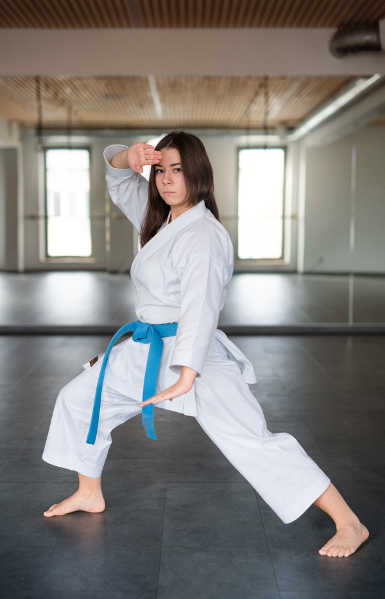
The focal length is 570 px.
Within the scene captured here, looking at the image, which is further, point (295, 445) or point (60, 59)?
point (60, 59)

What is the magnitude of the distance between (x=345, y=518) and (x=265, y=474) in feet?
1.06

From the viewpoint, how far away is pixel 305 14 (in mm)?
4781

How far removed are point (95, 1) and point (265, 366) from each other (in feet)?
10.3

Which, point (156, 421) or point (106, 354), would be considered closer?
point (106, 354)

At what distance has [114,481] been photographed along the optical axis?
2.24 meters

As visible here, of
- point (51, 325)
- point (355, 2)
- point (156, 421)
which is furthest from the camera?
point (51, 325)

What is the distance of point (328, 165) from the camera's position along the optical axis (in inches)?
224

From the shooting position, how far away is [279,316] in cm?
580

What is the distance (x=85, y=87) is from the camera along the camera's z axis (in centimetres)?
530

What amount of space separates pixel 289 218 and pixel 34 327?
2.71 meters

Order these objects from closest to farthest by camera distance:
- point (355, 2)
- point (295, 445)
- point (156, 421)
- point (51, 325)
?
point (295, 445), point (156, 421), point (355, 2), point (51, 325)

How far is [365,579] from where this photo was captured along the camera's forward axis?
1589 mm

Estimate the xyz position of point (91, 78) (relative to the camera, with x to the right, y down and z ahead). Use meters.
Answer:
(-0.92, -2.02, 5.17)

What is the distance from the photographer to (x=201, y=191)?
5.55ft

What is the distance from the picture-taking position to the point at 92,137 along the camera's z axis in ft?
17.9

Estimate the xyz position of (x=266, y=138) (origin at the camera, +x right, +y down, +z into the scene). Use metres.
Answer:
(0.73, -1.58, 5.56)

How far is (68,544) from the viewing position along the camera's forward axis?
5.78 ft

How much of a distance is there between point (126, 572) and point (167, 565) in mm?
121

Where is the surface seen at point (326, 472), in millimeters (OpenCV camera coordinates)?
(551, 710, 2318)

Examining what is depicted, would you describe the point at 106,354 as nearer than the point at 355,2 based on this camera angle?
Yes

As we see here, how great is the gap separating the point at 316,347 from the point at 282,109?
238 cm

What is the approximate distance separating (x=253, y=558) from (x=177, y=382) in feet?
2.12
